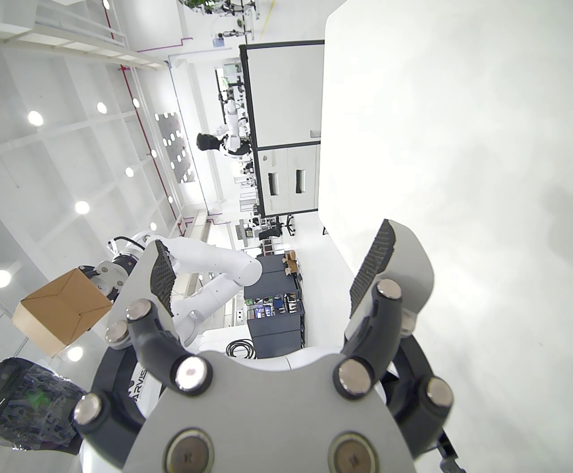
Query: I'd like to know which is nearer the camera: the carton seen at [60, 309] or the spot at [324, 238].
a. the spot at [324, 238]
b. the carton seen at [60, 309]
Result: b. the carton seen at [60, 309]
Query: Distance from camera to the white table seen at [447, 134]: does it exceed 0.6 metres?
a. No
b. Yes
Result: a. No
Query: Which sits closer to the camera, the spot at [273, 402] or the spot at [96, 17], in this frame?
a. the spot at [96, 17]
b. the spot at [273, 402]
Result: b. the spot at [273, 402]
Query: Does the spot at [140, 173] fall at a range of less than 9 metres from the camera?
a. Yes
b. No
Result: a. Yes
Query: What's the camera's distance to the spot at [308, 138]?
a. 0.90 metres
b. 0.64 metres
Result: a. 0.90 metres
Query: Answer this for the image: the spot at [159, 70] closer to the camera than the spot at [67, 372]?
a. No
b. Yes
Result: a. No
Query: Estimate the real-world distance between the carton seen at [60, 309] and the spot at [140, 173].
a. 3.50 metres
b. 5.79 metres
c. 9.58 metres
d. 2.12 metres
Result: b. 5.79 metres
